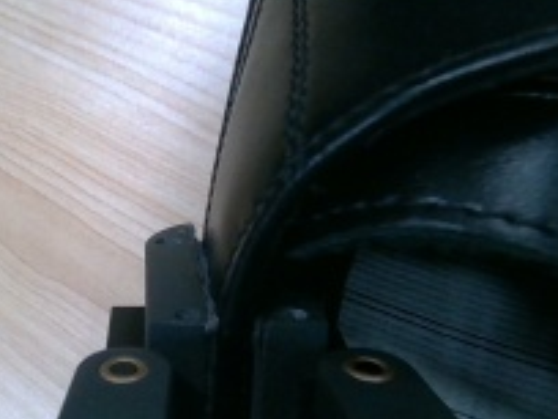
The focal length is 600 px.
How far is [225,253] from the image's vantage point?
88 millimetres

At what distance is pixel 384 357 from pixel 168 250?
41 millimetres

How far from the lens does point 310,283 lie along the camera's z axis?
89 millimetres

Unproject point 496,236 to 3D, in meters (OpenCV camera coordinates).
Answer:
(0.025, 0.003, 0.076)

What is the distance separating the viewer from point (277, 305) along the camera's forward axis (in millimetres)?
84

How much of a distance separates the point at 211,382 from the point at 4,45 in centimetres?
17.5

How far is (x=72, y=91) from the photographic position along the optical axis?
0.637 ft

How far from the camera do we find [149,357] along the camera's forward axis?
7.4 cm

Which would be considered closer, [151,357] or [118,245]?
[151,357]

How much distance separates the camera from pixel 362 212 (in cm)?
8.0

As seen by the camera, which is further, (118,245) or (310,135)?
(118,245)

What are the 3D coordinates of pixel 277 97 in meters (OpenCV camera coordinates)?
(-0.001, -0.016, 0.087)

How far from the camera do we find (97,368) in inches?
2.76

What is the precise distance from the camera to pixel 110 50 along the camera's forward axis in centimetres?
19.4

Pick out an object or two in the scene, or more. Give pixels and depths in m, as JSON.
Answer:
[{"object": "black leather shoe", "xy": [474, 78], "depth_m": 0.074}]

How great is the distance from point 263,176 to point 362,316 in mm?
84

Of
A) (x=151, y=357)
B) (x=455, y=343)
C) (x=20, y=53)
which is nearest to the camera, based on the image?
(x=151, y=357)

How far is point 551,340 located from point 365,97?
0.100 meters
